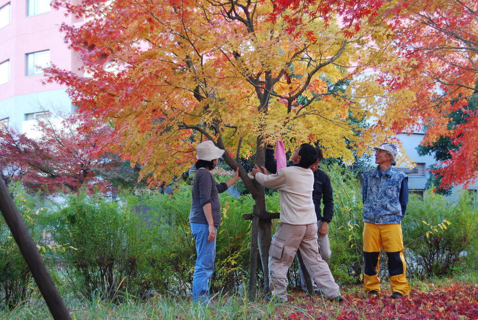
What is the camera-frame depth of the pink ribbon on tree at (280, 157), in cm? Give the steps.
Edges: (278, 140), (281, 168)
Real span parallel to the image plane ≈ 32.3 cm
Span in the image = √((281 − 278)² + (168 − 140)²) = 28 px
Focal length ≈ 390 px
Depth = focal length × real span / span in the image = 390 × 32.3 / 28 = 449.9 cm
